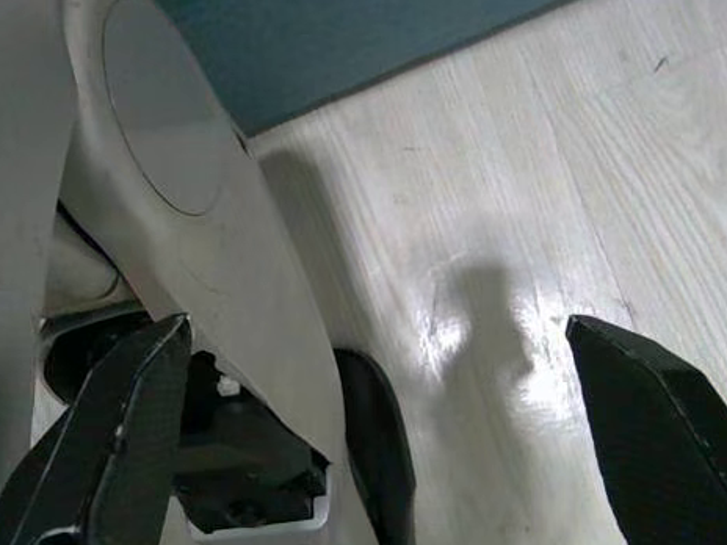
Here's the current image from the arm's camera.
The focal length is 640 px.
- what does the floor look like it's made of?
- it looks like pale wood or a wood-effect laminate.
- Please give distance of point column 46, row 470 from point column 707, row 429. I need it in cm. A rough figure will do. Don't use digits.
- eight centimetres
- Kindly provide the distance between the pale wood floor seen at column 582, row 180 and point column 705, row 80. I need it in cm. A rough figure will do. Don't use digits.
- twelve centimetres
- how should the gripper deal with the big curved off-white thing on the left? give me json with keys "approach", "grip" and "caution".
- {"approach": "move in slowly and keep clear of the black parts near its lower end", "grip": "don't try to grasp the whole body, it looks too bulky for the fingers; at most touch it gently", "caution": "the surface looks smooth and curved, so fingers could slip"}
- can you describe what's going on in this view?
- the camera is looking down between two dark gripper fingers at a shiny, light-coloured floor. on the left there's a big curved off-white object with an oval panel, with some black parts near its lower end. a flat blue-green surface fills part of the top edge.
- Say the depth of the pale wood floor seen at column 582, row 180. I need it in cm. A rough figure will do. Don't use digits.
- fifty centimetres
